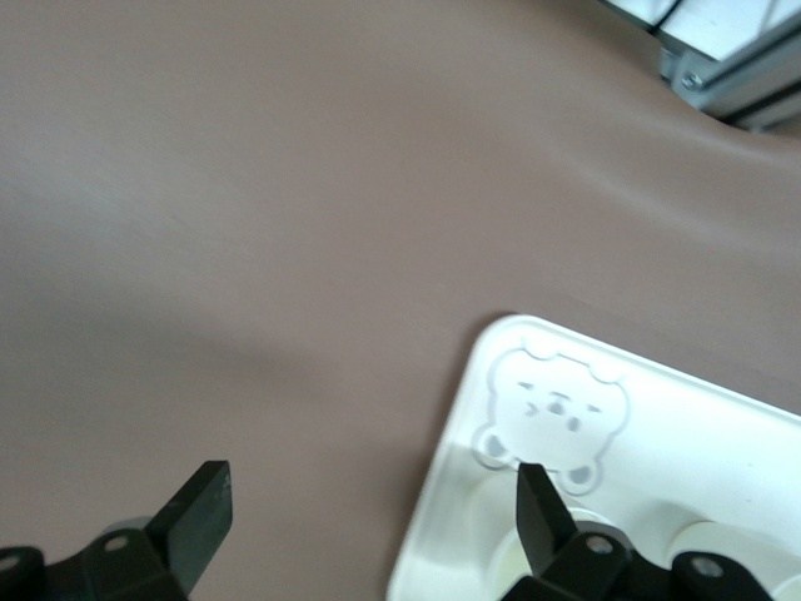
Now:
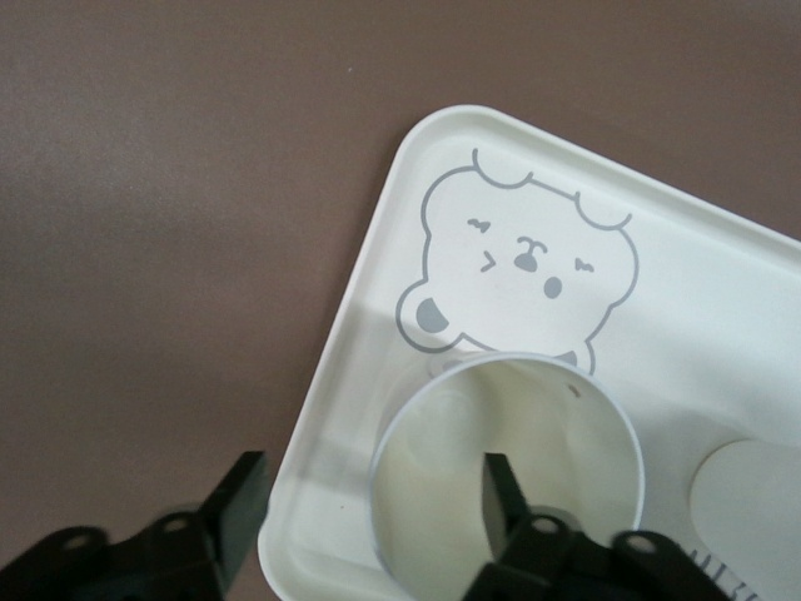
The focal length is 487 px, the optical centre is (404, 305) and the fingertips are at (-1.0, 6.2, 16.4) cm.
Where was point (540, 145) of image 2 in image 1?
[565, 334]
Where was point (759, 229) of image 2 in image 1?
[700, 382]
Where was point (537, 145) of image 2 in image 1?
[564, 335]
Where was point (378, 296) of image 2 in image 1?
[461, 435]
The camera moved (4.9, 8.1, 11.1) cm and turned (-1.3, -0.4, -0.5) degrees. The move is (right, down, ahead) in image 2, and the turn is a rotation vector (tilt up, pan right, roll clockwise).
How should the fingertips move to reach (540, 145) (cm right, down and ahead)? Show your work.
Same point in image 1: (565, 334)
Lens distortion: small
With the camera's turn undone = (565, 334) rotated by (1.3, 0.4, 0.5) degrees = (568, 324)
Shift in y = 324 - 145 = 179 px
Pixels from centre = 324 - 305 = 19 px
Depth = (focal length · move down - pixels from centre · move ahead) / shift = (487 · 8.1 - 19 · 11.1) / 179 = (3944.7 - 210.9) / 179 = 3733.8 / 179 = 20.9 cm
Right of the camera = (x - centre x) · depth / focal length = (540 - 404) · 20.9 / 487 = 5.8 cm
Down from the camera = (y - centre y) · depth / focal length = (145 - 305) · 20.9 / 487 = -6.9 cm
From the fingertips = (right, down, depth) - fingertips = (5.8, -6.9, 20.9) - (-1.0, 6.2, 16.4) = (6.8, -13.1, 4.5) cm
Would the fingertips close on that exact spot? no
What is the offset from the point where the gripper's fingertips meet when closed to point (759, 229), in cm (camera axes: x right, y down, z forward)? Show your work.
Same point in image 1: (700, 382)
Lens distortion: small
With the camera's turn undone = (700, 382) rotated by (1.3, 0.4, 0.5) degrees = (703, 374)
Shift in y = 374 - 229 = 145 px
Pixels from centre = 374 - 305 = 69 px
Depth = (focal length · move down - pixels from centre · move ahead) / shift = (487 · 8.1 - 69 · 11.1) / 145 = (3944.7 - 765.9) / 145 = 3178.8 / 145 = 21.9 cm
Right of the camera ≈ 16.2 cm
Down from the camera ≈ -3.5 cm
From the fingertips = (right, down, depth) - fingertips = (16.2, -3.5, 21.9) - (-1.0, 6.2, 16.4) = (17.2, -9.7, 5.5) cm
Would the fingertips close on that exact spot? no
